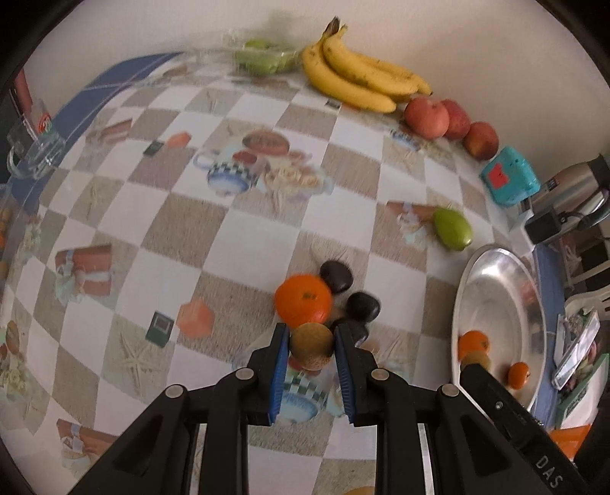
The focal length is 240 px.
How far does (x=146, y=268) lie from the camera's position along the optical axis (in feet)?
0.53

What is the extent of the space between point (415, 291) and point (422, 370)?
7.6 cm

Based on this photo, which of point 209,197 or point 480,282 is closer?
point 209,197

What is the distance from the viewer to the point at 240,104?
239 mm

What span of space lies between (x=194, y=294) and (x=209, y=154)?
0.478 feet

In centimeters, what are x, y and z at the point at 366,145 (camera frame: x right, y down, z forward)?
(7.0, -15.0, 25.2)

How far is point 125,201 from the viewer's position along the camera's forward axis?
17.3 centimetres

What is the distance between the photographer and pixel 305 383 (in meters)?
0.16

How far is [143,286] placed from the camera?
0.512 ft

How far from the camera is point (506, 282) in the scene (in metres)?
0.24

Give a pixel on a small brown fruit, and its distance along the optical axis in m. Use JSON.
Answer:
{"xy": [312, 345], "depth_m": 0.112}

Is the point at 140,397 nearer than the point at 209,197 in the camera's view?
Yes

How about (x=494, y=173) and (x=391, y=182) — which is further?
(x=494, y=173)

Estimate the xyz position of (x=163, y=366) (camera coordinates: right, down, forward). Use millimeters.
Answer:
(-110, 74, 141)

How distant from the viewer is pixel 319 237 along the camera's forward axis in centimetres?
20.2

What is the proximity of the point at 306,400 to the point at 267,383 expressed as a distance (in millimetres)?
101

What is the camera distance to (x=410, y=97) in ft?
0.89

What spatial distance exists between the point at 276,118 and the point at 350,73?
137 mm
